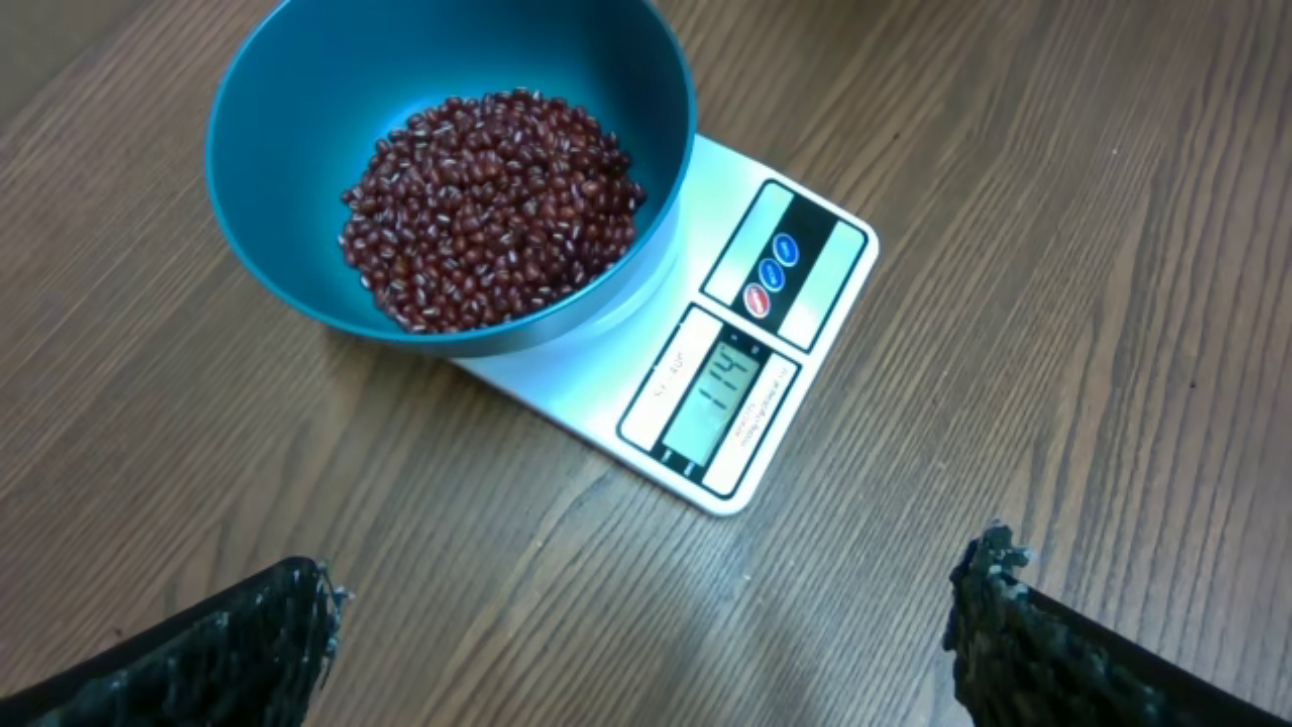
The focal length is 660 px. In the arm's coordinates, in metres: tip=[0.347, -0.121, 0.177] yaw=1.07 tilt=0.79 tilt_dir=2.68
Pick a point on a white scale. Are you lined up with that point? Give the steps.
White scale: at (675, 380)
Going straight down, the gripper lands at: (662, 596)
Offset right in the picture ≈ 0.005 m
Offset up in the picture ≈ 0.086 m
Picture right, in the arm's axes = (cos(yaw), sin(yaw)) = (cos(1.07), sin(1.07)) = (0.480, 0.877)
Picture up, in the arm's axes = (-sin(yaw), cos(yaw)) = (-0.877, 0.480)
Move = offset right * picture right + offset up * picture up = 0.005 * (0.480, 0.877) + 0.086 * (-0.877, 0.480) = (-0.073, 0.046) m
Goal = tip + move = (0.347, -0.121) + (-0.073, 0.046) = (0.274, -0.075) m
Length of the move = sqrt((-0.073)^2 + 0.046^2) = 0.086 m
Lined up (within 0.02 m)? 0.086 >= 0.02, so no
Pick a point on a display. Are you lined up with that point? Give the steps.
Display: at (729, 372)
Going straight down, the gripper lands at: (662, 596)
Offset right in the picture ≈ 0.029 m
Offset up in the picture ≈ 0.091 m
Picture right, in the arm's axes = (cos(yaw), sin(yaw)) = (cos(1.07), sin(1.07)) = (0.480, 0.877)
Picture up, in the arm's axes = (-sin(yaw), cos(yaw)) = (-0.877, 0.480)
Move = offset right * picture right + offset up * picture up = 0.029 * (0.480, 0.877) + 0.091 * (-0.877, 0.480) = (-0.066, 0.069) m
Goal = tip + move = (0.347, -0.121) + (-0.066, 0.069) = (0.281, -0.052) m
Length of the move = sqrt((-0.066)^2 + 0.069^2) = 0.095 m
Lined up (within 0.02 m)? 0.095 >= 0.02, so no
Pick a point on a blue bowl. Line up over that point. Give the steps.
Blue bowl: at (348, 63)
Going straight down, the gripper lands at: (662, 596)
Offset right in the picture ≈ -0.128 m
Offset up in the picture ≈ 0.204 m
Picture right, in the arm's axes = (cos(yaw), sin(yaw)) = (cos(1.07), sin(1.07)) = (0.480, 0.877)
Picture up, in the arm's axes = (-sin(yaw), cos(yaw)) = (-0.877, 0.480)
Move = offset right * picture right + offset up * picture up = -0.128 * (0.480, 0.877) + 0.204 * (-0.877, 0.480) = (-0.240, -0.014) m
Goal = tip + move = (0.347, -0.121) + (-0.240, -0.014) = (0.107, -0.135) m
Length of the move = sqrt((-0.240)^2 + (-0.014)^2) = 0.240 m
Lined up before the move (within 0.02 m)? 0.240 >= 0.02, so no
